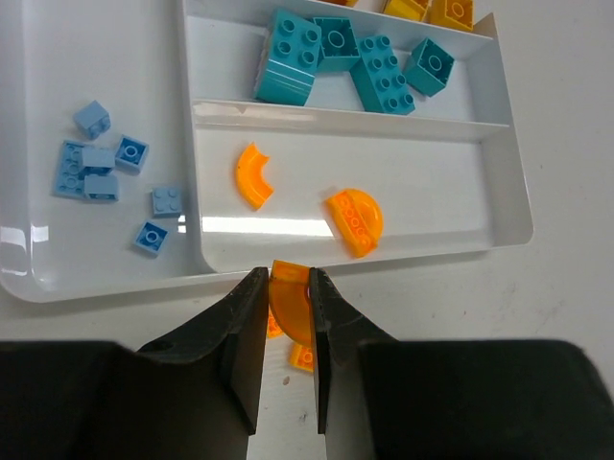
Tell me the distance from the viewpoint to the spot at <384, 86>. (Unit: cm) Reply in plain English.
The distance from the camera to the spot at <384, 86> comes out to 27.5 cm.

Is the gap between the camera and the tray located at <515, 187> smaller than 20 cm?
no

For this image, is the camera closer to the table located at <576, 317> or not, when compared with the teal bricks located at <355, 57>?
no

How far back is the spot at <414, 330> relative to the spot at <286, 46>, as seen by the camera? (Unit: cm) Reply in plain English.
The depth of the spot at <414, 330> minus the depth of the spot at <286, 46> comes out to 5.8 cm.

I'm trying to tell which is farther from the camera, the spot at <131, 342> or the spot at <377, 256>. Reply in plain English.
Of the spot at <131, 342> and the spot at <377, 256>, the one farther from the camera is the spot at <377, 256>.

